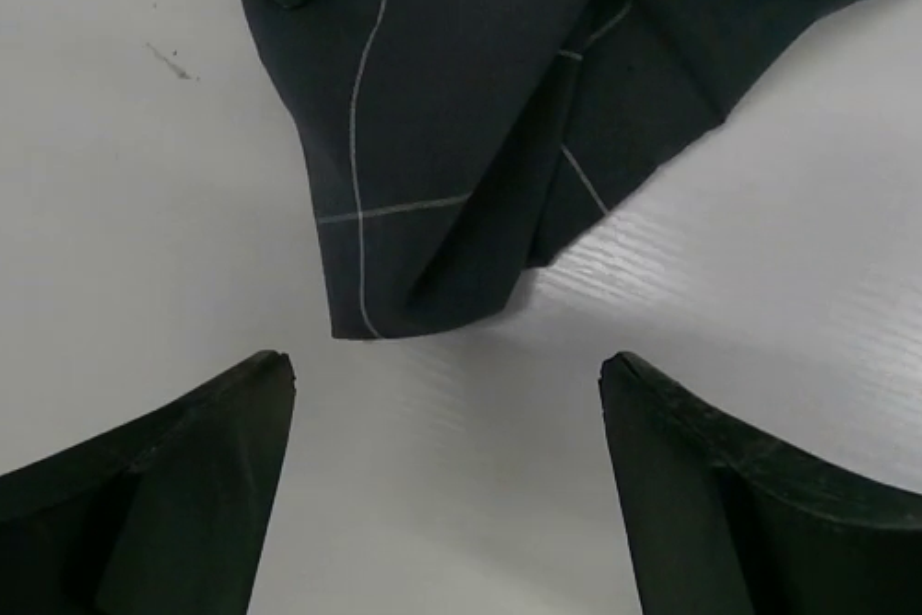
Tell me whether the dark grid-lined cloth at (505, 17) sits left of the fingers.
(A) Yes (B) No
B
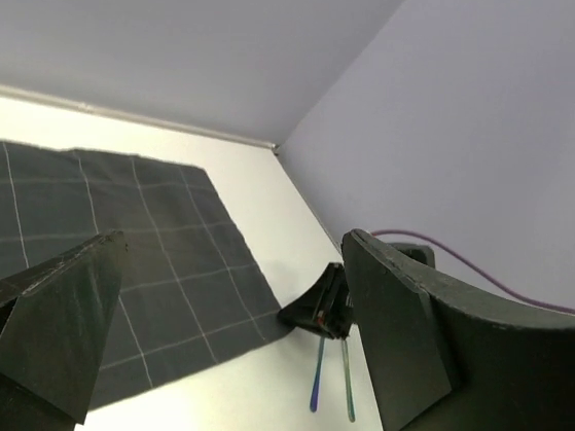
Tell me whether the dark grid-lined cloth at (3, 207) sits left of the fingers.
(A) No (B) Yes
B
